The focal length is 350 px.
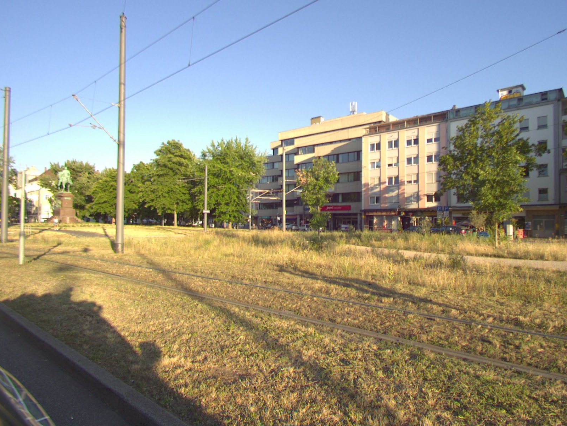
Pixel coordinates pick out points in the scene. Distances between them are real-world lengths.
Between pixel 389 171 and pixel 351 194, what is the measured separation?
12635 millimetres

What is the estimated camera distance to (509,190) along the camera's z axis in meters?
16.2

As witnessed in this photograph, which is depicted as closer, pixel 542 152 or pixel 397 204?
pixel 542 152

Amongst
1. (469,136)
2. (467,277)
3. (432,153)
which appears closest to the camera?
(467,277)

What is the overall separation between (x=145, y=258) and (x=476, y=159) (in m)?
38.1

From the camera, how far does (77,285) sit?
26.8 feet

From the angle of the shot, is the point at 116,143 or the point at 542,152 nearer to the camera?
the point at 116,143

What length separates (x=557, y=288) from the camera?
7.57 m

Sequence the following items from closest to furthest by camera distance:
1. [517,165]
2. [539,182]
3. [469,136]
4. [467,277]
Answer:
1. [467,277]
2. [517,165]
3. [469,136]
4. [539,182]

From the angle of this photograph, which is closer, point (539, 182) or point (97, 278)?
point (97, 278)

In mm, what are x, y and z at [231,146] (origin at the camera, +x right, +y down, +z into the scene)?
(-8779, -10989, 60018)

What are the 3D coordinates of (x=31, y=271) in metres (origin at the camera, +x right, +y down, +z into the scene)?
(-7.42, 1.68, 10.66)

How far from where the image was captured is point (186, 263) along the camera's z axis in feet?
44.0

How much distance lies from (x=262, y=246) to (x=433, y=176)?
3970cm

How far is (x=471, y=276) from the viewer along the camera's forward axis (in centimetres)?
923

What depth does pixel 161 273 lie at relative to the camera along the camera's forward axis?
1082 centimetres

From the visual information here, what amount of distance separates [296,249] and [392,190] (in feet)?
140

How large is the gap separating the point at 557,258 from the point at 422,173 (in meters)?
42.3

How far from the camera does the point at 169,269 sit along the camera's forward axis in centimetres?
1183

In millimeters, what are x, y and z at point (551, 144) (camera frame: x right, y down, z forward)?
(33170, -8189, 42663)

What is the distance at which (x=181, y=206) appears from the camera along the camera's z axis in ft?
225

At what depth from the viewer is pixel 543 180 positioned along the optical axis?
1702 inches

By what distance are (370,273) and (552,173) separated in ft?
146
